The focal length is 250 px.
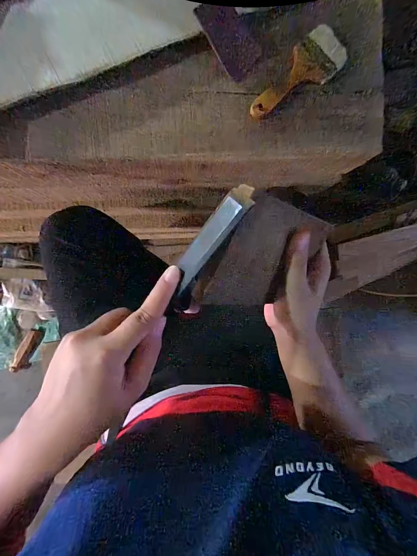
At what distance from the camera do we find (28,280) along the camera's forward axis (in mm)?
944

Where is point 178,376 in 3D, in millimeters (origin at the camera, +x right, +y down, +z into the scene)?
(-41, 135, 349)

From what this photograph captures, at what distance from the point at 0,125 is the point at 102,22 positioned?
0.670ft

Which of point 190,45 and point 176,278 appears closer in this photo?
point 176,278

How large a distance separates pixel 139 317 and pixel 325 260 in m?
0.203

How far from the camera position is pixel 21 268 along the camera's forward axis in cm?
91.8

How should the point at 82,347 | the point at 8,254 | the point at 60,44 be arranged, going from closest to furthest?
the point at 82,347
the point at 60,44
the point at 8,254

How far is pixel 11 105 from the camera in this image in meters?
0.352

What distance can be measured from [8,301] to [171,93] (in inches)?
37.49

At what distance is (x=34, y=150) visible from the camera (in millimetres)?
390

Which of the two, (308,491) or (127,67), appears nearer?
(308,491)

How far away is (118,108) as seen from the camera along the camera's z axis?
15.33 inches

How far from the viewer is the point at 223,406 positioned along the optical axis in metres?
0.325

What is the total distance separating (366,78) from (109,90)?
1.329 feet

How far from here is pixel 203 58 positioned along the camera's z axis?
0.396 meters

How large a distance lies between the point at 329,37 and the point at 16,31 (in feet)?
1.520

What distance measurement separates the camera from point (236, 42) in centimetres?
39.1

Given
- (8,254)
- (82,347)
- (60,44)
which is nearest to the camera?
(82,347)

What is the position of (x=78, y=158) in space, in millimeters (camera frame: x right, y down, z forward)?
(-210, -193, 411)

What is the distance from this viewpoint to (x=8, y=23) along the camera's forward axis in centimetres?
34.5

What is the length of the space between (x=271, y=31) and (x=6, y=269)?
3.335 feet

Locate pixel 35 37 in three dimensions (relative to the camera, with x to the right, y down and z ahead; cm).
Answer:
(-23.5, -32.7, 34.7)

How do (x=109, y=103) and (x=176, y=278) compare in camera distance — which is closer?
(x=176, y=278)
